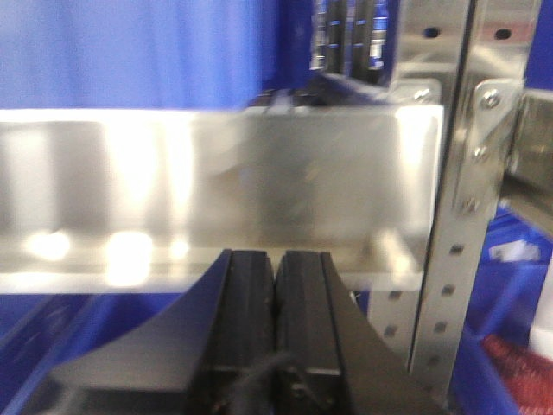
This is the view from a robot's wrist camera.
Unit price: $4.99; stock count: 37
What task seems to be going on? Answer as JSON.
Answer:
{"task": "gripper positioned in front of a shiny metal panel, possibly to grasp or move it"}
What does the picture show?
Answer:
A dark two-fingered gripper faces a wide, shiny metal panel joined to metal side rails, with blue surfaces behind and below it.
distance camera the steel rail at pixel <217, 191>
Answer in millimeters. Digits only.
Answer:
235
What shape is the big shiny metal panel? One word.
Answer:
Rectangular
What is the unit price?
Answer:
The unit price is $4.99.
